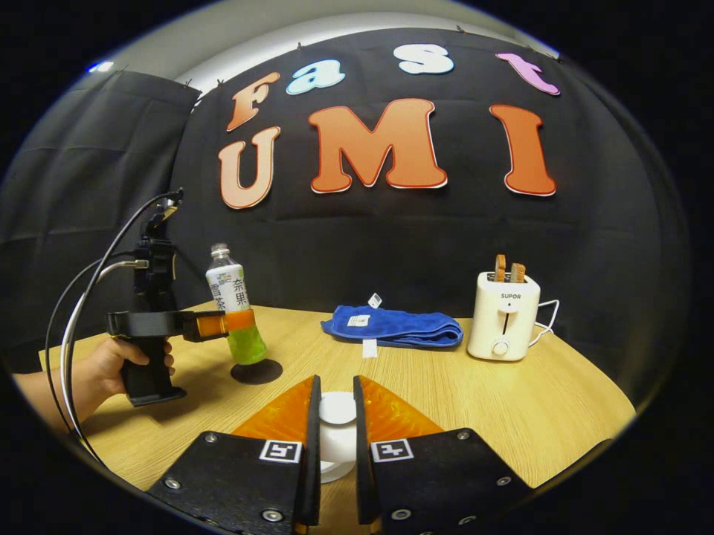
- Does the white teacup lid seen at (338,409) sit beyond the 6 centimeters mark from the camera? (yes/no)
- Yes.
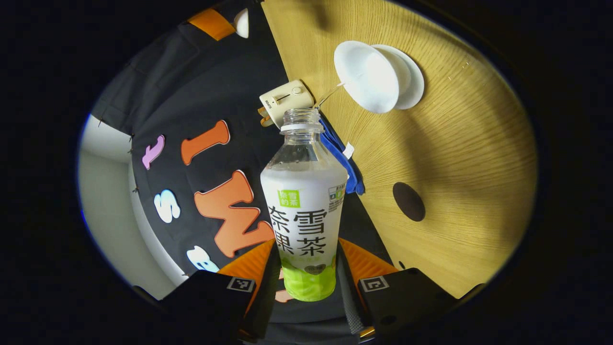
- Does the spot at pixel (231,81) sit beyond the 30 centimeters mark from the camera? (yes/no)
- Yes.
